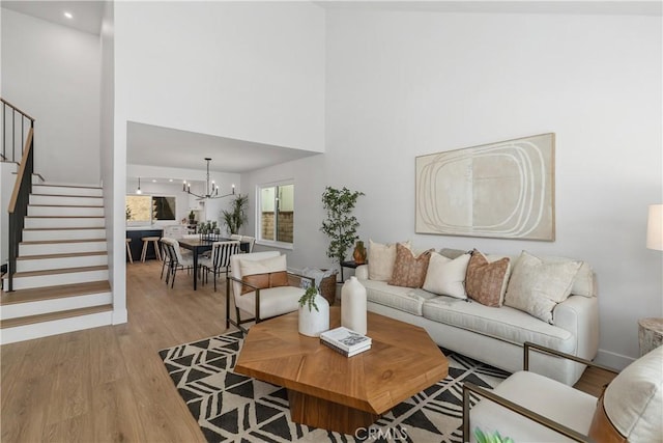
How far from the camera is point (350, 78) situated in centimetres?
500

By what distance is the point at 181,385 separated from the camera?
7.53 feet

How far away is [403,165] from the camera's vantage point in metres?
4.30

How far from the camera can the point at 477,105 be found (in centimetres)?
354

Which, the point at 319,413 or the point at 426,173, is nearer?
the point at 319,413

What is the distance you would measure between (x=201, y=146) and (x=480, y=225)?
4.35 meters

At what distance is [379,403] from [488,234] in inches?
104

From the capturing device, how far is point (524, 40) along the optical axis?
124 inches

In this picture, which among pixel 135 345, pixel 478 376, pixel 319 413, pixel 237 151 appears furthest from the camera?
pixel 237 151

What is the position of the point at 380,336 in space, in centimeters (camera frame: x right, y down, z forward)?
(35, 81, 217)

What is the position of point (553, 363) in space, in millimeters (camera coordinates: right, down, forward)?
(1582, 1011, 2191)

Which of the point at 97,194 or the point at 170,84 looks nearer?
the point at 170,84

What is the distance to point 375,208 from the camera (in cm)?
468

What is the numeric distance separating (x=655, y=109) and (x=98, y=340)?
544 cm

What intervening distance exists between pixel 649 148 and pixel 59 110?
931cm

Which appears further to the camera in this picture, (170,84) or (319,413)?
(170,84)

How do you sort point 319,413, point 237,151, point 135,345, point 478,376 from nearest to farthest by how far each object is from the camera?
point 319,413 → point 478,376 → point 135,345 → point 237,151

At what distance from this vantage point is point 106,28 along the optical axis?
15.5ft

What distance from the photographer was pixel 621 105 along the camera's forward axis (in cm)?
265

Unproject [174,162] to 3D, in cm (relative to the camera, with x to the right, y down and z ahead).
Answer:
(-339, -128, 666)

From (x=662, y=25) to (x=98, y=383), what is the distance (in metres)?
5.23

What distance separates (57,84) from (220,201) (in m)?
4.03

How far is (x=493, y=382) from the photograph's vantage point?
2379 mm
